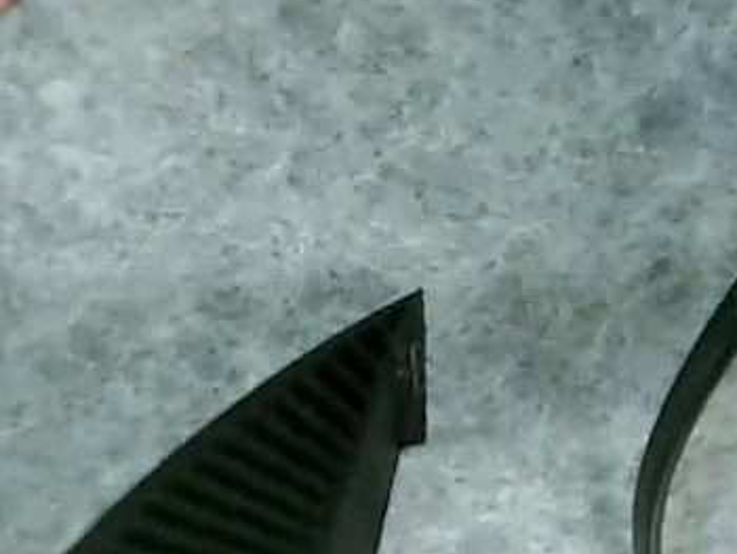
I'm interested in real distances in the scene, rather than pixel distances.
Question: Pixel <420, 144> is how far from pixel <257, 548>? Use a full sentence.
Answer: The distance from pixel <257, 548> to pixel <420, 144> is 5.2 cm.

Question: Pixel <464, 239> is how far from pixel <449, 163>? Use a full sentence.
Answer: The distance from pixel <449, 163> to pixel <464, 239> is 1.2 cm.

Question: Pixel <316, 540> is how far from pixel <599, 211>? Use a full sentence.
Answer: The distance from pixel <599, 211> to pixel <316, 540> is 5.6 cm.

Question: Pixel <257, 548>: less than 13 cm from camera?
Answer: Yes.

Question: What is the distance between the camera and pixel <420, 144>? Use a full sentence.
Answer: Judging by eye, pixel <420, 144> is 11.8 cm from the camera.

